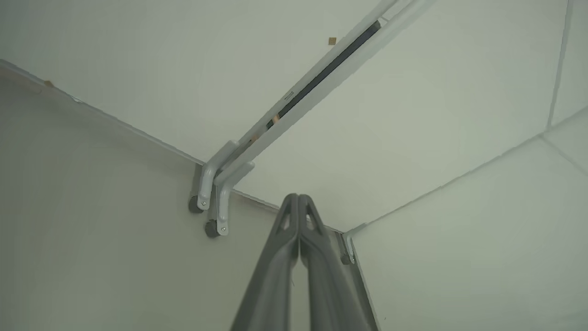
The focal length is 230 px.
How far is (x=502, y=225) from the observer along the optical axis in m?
0.702

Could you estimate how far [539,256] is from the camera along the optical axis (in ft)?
2.015

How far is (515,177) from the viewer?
71.5 centimetres

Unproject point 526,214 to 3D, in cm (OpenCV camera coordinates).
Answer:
(72.4, 17.5, 66.8)

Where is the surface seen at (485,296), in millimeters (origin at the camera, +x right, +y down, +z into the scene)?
(600, 434, 673)

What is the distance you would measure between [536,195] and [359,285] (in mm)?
711

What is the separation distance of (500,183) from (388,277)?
1.747 ft

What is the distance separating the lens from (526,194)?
68.1 centimetres

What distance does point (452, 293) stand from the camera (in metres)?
0.738

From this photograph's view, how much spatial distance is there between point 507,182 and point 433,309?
503 mm

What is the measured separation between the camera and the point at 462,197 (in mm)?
811

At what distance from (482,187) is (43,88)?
51.39 inches

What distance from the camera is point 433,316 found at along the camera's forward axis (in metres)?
0.752

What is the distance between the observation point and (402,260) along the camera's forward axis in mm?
888

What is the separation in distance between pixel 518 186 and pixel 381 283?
59.9 cm

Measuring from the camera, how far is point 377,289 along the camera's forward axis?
91.7 centimetres

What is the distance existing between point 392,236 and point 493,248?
0.339m

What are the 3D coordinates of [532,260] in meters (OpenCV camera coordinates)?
(0.702, 0.304, 0.622)
